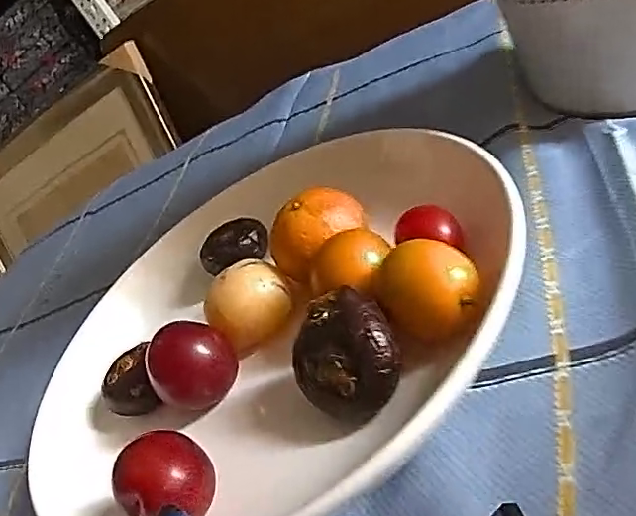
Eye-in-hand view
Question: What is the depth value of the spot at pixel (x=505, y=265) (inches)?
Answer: 7.8

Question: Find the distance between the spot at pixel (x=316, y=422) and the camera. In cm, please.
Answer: 22.8

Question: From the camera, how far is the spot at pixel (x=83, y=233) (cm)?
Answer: 61.6

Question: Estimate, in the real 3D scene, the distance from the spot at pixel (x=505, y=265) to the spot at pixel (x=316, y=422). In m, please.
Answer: 0.093

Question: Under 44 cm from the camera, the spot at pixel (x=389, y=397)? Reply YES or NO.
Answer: YES.

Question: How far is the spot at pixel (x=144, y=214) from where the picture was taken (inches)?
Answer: 21.8

